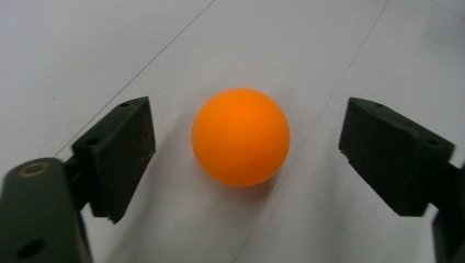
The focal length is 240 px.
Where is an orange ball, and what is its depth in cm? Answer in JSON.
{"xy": [241, 136], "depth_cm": 8.1}
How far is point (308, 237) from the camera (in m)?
0.109
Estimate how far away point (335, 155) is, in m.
0.124
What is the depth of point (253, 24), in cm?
14.5
